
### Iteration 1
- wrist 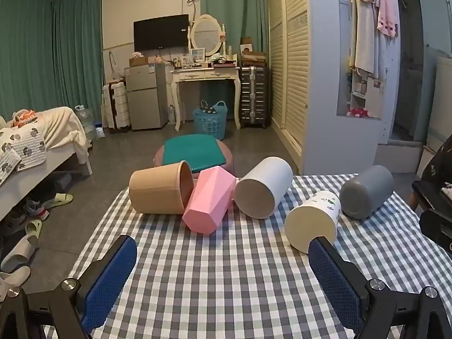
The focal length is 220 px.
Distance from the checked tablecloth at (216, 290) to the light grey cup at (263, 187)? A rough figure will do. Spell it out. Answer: Six inches.

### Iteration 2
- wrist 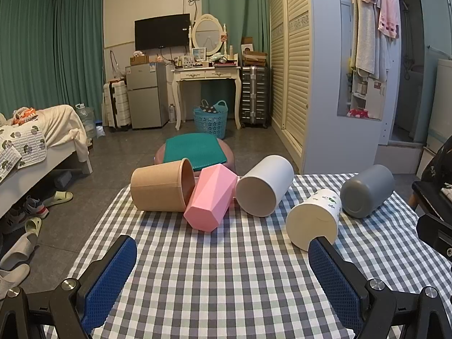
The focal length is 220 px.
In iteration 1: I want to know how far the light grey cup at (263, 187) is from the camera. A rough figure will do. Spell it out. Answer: Twelve inches.

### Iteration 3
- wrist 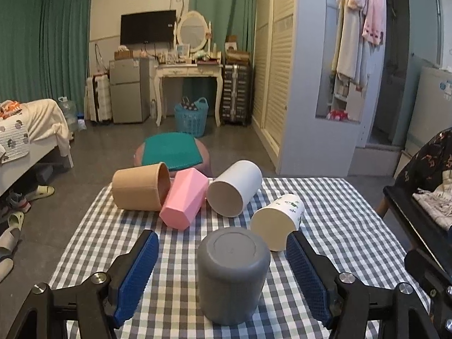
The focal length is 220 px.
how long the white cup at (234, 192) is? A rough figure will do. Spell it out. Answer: Five inches.
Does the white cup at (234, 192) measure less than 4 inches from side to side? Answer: Yes.
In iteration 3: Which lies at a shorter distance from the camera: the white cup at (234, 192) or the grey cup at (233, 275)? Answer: The grey cup.
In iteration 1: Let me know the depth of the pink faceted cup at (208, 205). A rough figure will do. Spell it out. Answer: Twelve inches.
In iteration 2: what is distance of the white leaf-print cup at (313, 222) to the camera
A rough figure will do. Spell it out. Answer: Ten inches.
